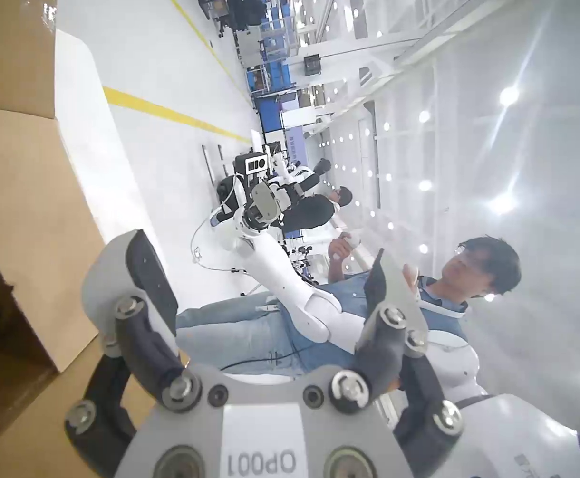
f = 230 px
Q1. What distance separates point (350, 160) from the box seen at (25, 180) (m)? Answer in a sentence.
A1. The distance of point (350, 160) from the box seen at (25, 180) is about 7.65 m.

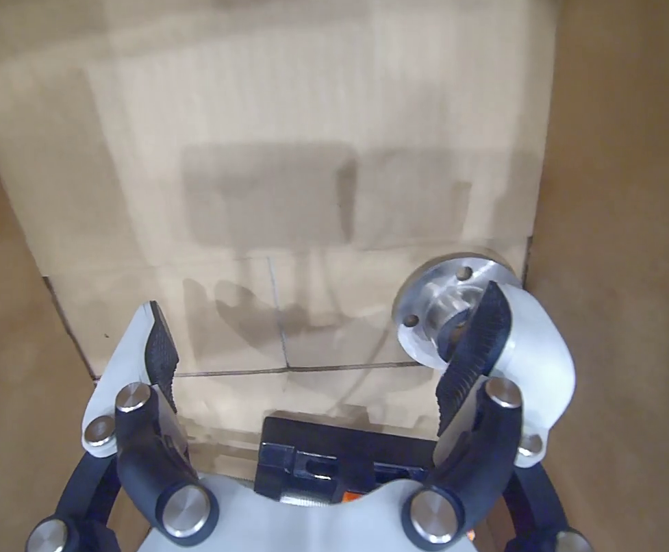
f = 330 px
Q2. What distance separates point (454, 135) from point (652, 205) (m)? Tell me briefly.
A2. The distance of point (454, 135) from point (652, 205) is about 0.07 m.

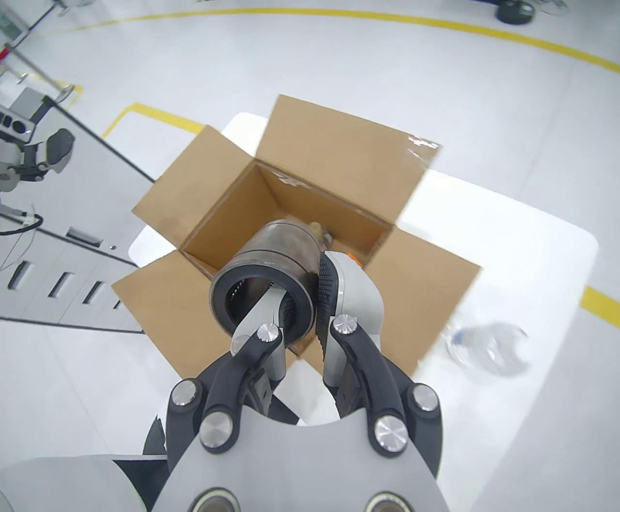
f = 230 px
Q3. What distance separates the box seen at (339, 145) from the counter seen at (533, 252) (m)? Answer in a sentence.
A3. The distance of the box seen at (339, 145) from the counter seen at (533, 252) is about 0.41 m.

